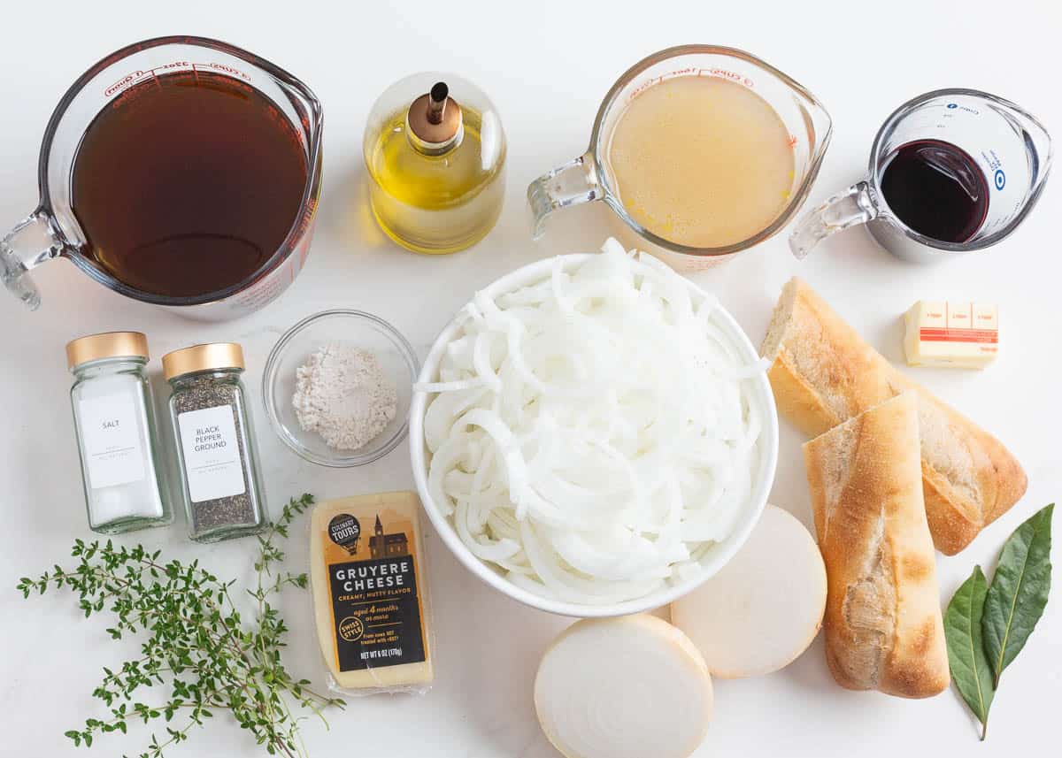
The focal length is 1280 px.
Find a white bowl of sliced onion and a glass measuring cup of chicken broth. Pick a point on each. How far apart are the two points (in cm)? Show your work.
White bowl of sliced onion: pixel (594, 434), depth ≈ 58.0 cm
Glass measuring cup of chicken broth: pixel (696, 155), depth ≈ 65.6 cm
Offset across the image ≈ 15.0 cm
Depth offset = 65.6 - 58.0 = 7.6 cm
Straight-line distance = √(offset across the image² + depth offset²) = √(15.0² + 7.6²) = 16.8 cm
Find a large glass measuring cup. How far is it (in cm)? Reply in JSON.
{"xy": [634, 85], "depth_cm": 65.9}
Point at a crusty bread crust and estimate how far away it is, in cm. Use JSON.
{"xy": [878, 553], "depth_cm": 65.5}
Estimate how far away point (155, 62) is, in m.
0.628
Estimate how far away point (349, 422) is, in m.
0.671
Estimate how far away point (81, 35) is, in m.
0.698
